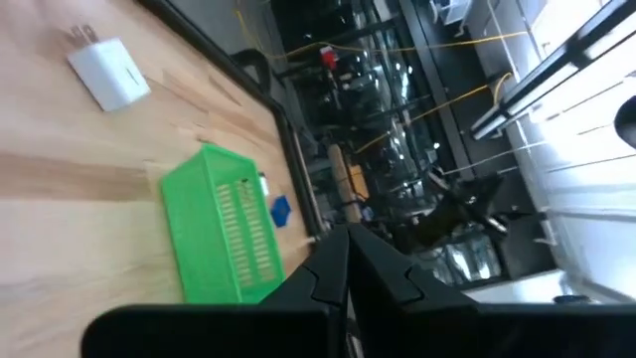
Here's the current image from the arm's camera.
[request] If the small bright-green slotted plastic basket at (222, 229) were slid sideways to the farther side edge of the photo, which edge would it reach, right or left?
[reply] right
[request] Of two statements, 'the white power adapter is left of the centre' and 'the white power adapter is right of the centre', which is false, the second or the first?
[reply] the second
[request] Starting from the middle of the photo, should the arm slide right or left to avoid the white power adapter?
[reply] right
